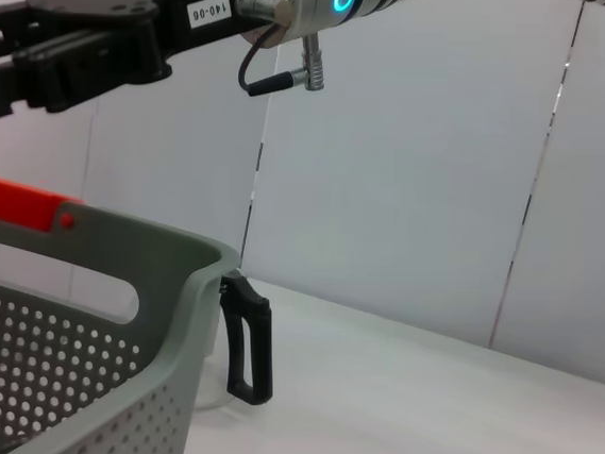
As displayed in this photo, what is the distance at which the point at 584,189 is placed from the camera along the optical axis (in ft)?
2.769

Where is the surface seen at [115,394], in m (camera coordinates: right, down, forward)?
(-0.070, 0.063, 0.244)

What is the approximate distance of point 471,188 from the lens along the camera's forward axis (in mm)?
884

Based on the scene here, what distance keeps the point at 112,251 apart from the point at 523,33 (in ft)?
2.170

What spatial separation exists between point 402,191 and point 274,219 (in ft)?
0.643

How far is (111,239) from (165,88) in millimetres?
370

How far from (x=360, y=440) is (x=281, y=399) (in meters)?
0.089

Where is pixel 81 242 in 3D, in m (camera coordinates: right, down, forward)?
(-0.130, 0.009, 0.383)

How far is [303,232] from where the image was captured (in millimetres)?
962

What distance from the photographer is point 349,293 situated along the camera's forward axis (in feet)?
3.131

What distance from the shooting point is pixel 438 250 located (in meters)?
0.908

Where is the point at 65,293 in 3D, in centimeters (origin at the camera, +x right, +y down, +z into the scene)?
(-23.3, 6.6, 64.2)

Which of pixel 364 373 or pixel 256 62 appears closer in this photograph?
pixel 364 373

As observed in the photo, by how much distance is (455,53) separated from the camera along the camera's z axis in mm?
867

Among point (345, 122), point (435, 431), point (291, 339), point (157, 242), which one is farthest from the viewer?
point (345, 122)

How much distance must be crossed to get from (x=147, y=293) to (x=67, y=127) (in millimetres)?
280

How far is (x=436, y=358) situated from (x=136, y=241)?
0.531m

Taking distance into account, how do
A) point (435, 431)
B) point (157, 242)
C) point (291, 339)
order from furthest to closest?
point (291, 339) → point (435, 431) → point (157, 242)

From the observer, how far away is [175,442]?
322 millimetres

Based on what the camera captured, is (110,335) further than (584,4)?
No

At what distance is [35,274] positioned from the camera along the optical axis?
1.958ft

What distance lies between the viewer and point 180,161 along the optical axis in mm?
772

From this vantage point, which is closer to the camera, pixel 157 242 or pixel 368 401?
pixel 157 242
